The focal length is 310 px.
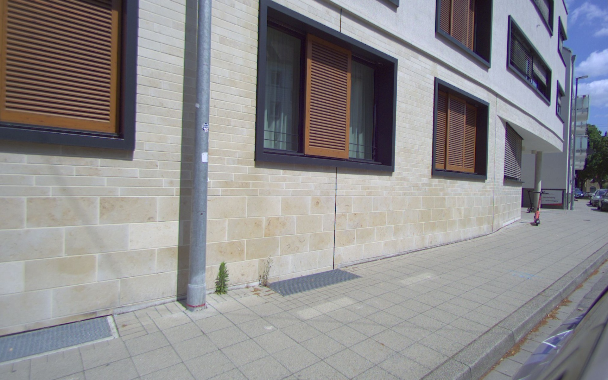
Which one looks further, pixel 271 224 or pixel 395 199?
pixel 395 199

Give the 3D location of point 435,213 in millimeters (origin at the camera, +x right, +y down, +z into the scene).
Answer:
(3008, 585, 6967)

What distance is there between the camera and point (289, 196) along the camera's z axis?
447cm

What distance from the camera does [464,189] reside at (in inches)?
308

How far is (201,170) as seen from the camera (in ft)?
10.8

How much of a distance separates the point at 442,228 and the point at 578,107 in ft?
81.0

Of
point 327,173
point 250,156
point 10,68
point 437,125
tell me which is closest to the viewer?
point 10,68

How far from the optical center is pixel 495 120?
29.9 ft

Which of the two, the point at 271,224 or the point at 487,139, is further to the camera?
the point at 487,139

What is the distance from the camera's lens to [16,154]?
2.70 m

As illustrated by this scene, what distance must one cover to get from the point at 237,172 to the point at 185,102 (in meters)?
1.00

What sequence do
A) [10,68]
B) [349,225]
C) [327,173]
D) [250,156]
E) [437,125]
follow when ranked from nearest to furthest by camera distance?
[10,68] → [250,156] → [327,173] → [349,225] → [437,125]

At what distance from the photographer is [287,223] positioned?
14.6 ft

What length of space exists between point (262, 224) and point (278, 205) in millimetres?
350

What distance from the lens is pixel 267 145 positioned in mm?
5038

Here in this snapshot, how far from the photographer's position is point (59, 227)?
2884 mm

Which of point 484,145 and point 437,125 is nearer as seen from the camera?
point 437,125

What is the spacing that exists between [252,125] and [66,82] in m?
1.95

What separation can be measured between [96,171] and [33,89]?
907mm

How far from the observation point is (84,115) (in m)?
3.18

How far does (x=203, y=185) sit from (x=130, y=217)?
0.83 meters

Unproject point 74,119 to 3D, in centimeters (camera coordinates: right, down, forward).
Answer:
(-224, -64, 313)

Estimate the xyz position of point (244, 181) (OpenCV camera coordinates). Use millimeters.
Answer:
(-706, -57, 4023)
